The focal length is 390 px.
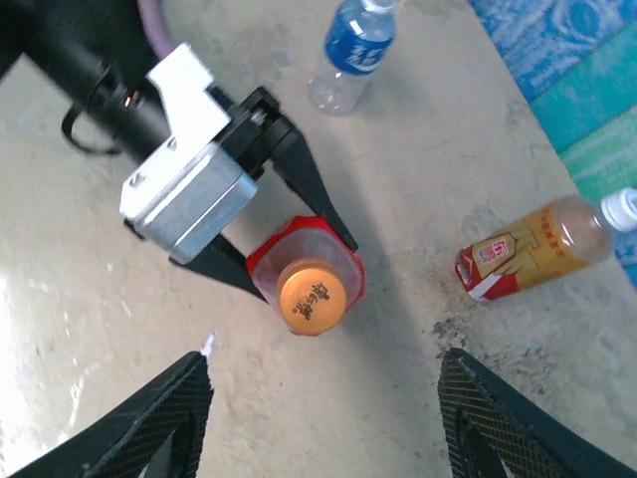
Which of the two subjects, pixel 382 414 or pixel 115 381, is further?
pixel 382 414

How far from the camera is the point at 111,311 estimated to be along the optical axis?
32.6 cm

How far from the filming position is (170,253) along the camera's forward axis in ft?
0.465

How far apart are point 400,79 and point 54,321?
490 millimetres

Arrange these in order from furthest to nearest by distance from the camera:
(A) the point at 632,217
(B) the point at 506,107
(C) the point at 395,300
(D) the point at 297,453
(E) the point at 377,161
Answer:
1. (B) the point at 506,107
2. (E) the point at 377,161
3. (C) the point at 395,300
4. (D) the point at 297,453
5. (A) the point at 632,217

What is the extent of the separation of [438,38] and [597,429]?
56.1 cm

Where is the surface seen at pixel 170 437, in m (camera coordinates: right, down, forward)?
(-0.029, 0.040, 0.077)

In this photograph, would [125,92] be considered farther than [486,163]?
No

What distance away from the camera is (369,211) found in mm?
442

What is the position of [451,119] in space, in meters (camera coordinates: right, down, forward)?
(0.184, -0.162, 0.538)

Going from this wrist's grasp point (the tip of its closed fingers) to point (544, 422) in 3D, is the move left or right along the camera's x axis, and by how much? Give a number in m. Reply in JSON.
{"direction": "right", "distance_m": 0.034}

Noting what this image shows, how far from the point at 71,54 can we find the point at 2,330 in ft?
0.768

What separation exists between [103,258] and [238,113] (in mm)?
260

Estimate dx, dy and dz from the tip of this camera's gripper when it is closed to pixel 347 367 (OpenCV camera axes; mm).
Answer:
(26, 91, 273)

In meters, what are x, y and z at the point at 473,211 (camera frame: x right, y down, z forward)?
(0.194, -0.032, 0.488)

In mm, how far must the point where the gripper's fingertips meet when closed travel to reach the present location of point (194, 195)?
76

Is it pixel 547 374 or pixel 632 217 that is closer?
pixel 632 217

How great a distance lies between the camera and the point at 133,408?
0.216 feet

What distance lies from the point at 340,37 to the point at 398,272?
24.7 centimetres

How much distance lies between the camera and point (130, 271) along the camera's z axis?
0.342 m

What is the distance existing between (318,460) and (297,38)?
48.6cm

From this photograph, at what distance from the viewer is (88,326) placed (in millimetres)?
317

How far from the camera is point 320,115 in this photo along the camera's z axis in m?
0.473

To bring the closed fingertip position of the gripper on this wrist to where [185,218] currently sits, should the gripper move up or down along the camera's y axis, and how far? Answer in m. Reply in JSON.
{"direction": "up", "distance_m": 0.039}

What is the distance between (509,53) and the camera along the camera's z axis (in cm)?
63.6

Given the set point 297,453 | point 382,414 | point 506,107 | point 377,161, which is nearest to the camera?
point 297,453

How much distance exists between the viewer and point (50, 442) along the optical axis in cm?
28.3
